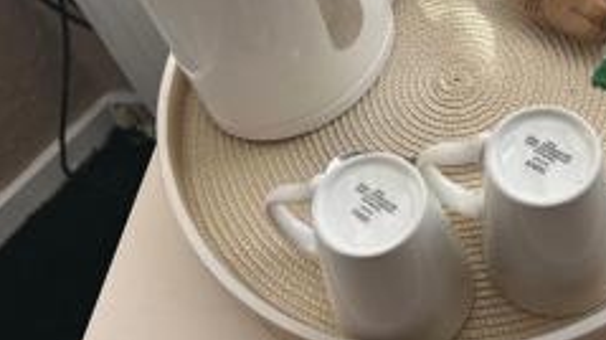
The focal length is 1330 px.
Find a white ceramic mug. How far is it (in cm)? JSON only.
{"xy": [541, 209], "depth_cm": 58.8}
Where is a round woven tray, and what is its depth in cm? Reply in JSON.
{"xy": [460, 100], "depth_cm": 74.9}
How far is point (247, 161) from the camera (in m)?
0.750
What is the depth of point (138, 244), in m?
0.743
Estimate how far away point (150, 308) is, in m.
0.715
